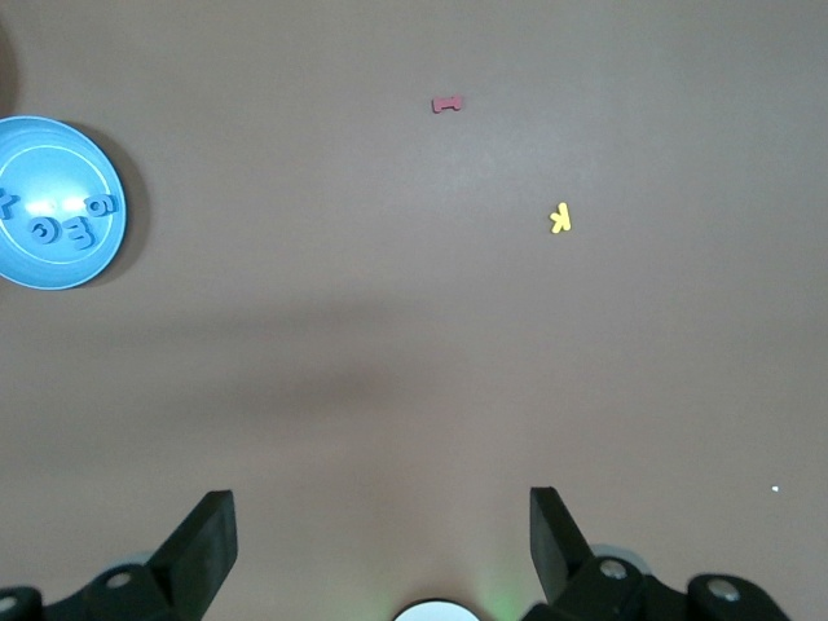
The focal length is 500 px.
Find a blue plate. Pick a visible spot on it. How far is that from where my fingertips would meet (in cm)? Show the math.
Where the fingertips would meet: pixel (384, 494), depth ≈ 16.4 cm
Blue plate: pixel (61, 193), depth ≈ 59.2 cm
Ahead = object depth - fingertip depth = 59.2 - 16.4 = 42.8 cm
Right of the fingertips ≈ -41.4 cm
Down from the fingertips ≈ -20.2 cm
Straight-line distance = sqrt(ahead^2 + right^2 + down^2) = sqrt(42.8^2 + (-41.4)^2 + (-20.2)^2) = 62.9 cm
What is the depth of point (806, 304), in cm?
62.0
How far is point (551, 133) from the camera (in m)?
0.585
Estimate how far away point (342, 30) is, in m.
0.565
